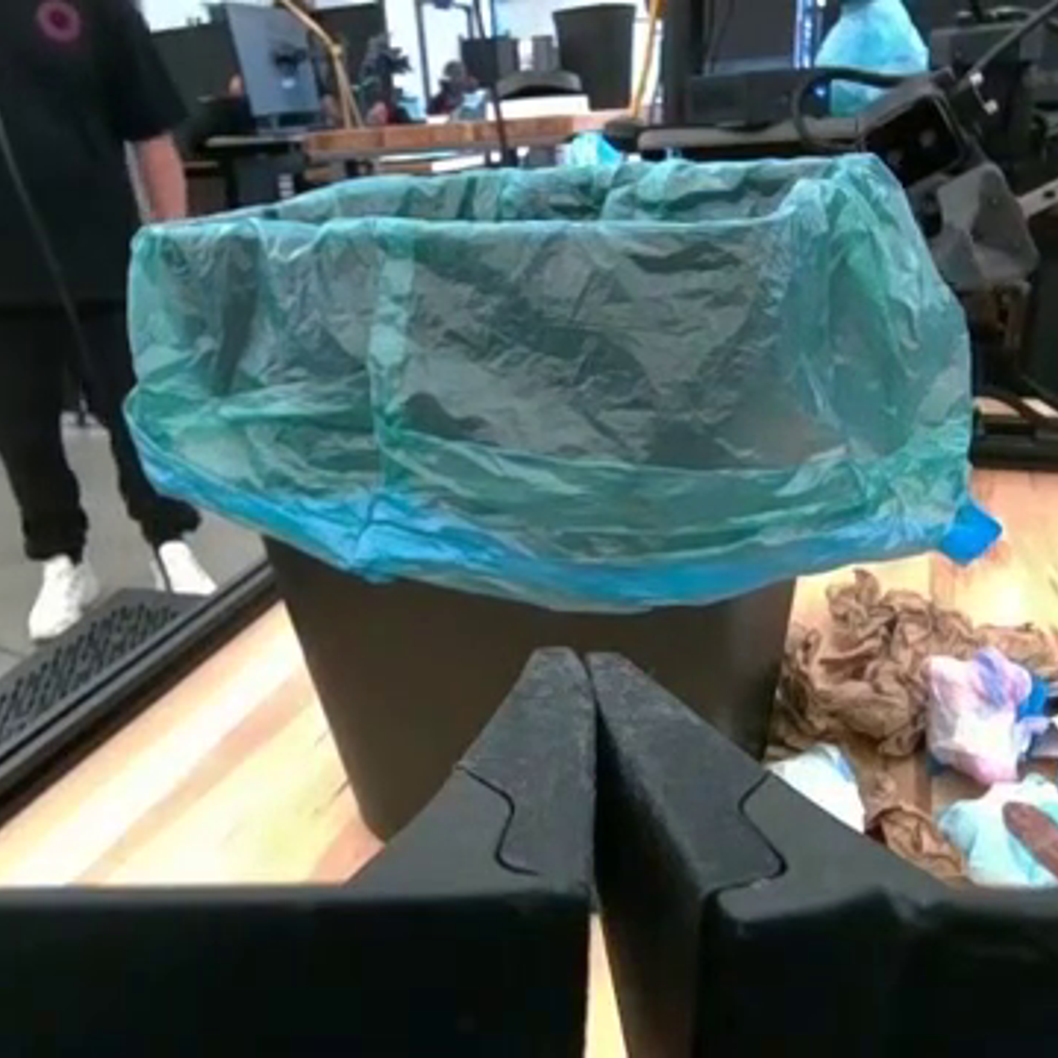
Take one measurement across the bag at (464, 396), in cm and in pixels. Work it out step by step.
Actual span ≈ 23.0 cm
Opposite edges: (130, 417), (969, 365)
Span in the image = √((969 - 130)² + (417 - 365)²) = 841 px
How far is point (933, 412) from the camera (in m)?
0.258
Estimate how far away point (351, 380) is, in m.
0.227
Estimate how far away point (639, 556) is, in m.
0.220
